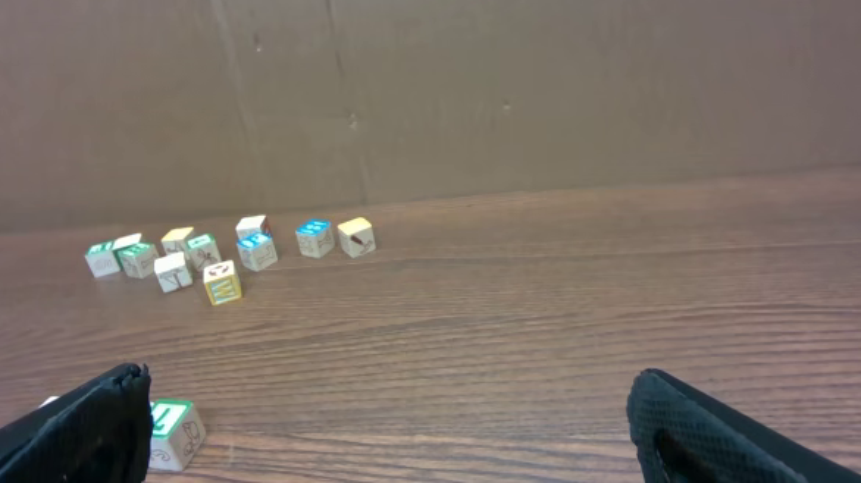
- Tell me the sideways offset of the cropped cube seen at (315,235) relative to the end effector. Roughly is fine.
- 4 in left
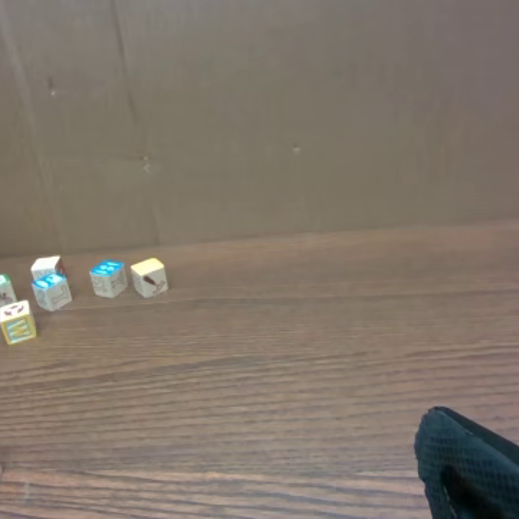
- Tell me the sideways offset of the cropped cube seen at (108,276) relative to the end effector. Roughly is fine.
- 4 in left
